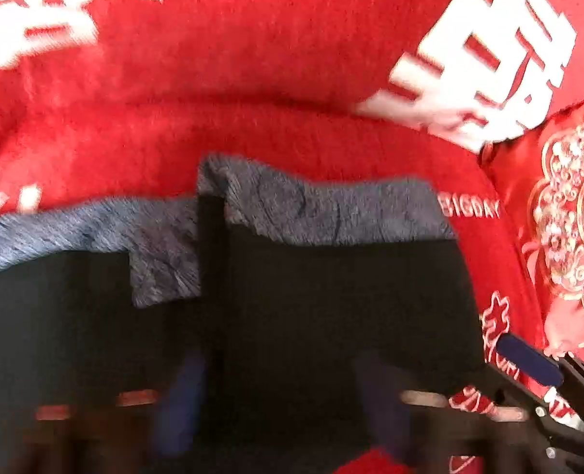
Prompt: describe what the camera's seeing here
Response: Dark folded fabric with grey-blue edging lies on a red cloth with white printed characters, with blurry gripper parts along the bottom and a patterned red item at the right.

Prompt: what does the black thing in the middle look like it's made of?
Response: soft fabric

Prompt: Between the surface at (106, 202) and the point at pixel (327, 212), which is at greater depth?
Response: point at pixel (327, 212)

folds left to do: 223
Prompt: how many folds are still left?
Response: 223 folds

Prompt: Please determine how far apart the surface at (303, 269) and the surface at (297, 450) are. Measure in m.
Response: 0.108

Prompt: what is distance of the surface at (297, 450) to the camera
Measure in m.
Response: 0.134

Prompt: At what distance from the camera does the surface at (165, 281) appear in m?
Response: 0.167

